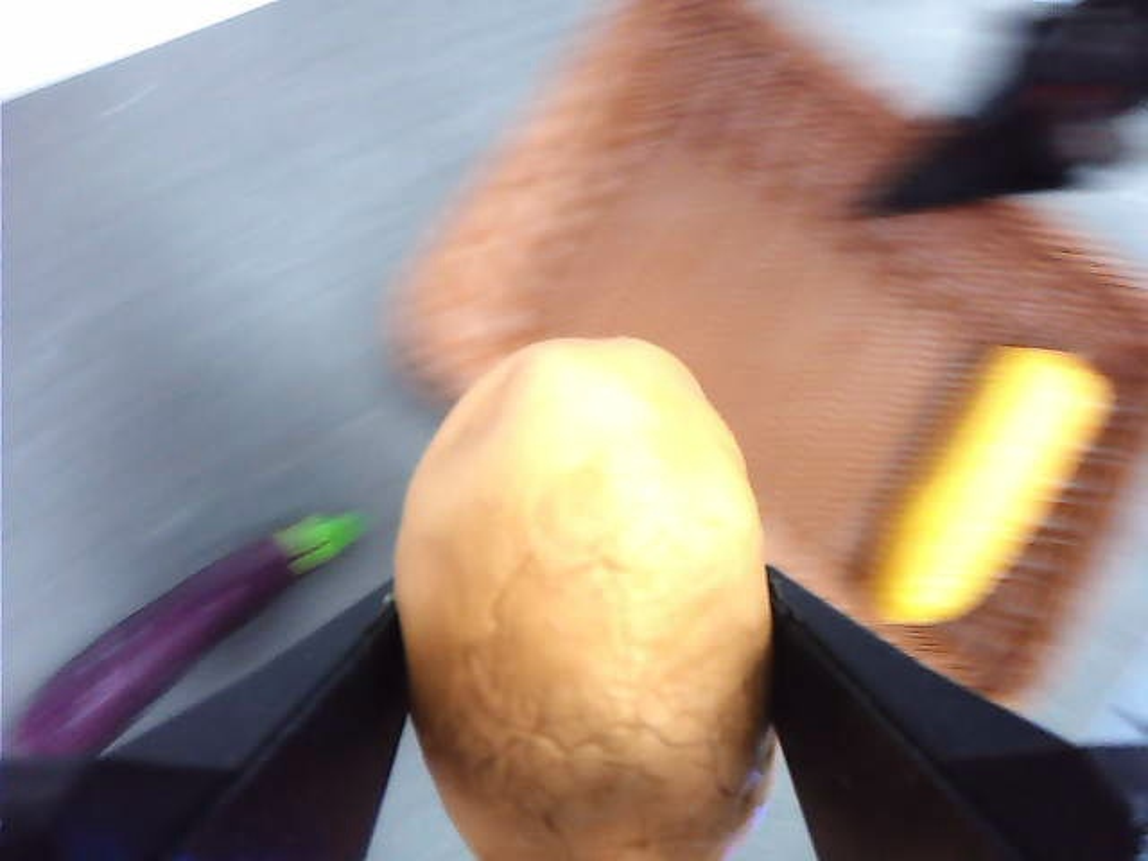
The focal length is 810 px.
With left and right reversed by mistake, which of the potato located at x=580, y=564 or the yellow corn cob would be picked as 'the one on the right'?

the potato

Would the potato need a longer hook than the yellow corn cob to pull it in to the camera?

no

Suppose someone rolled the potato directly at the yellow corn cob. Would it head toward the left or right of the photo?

right

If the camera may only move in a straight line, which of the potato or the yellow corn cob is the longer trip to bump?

the yellow corn cob

